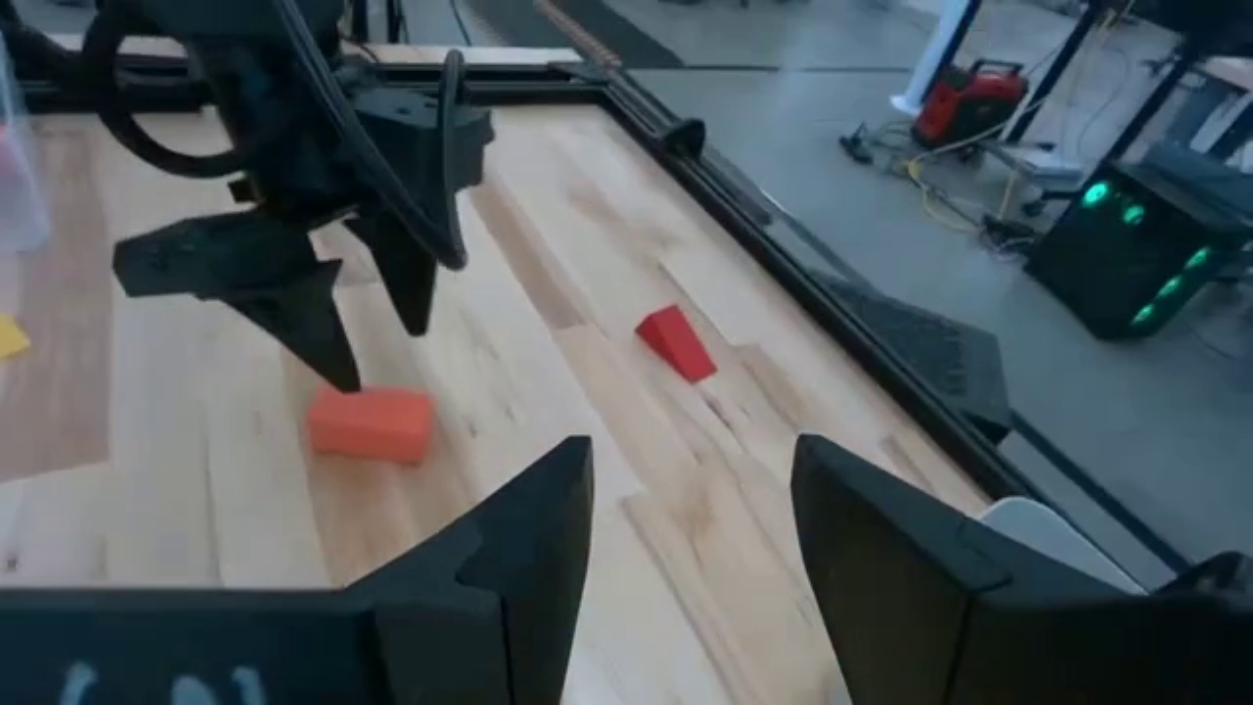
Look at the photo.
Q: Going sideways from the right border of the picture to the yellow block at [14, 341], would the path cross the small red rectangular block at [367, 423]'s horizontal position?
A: yes
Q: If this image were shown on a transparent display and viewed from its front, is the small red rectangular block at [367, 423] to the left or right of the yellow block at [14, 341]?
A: right
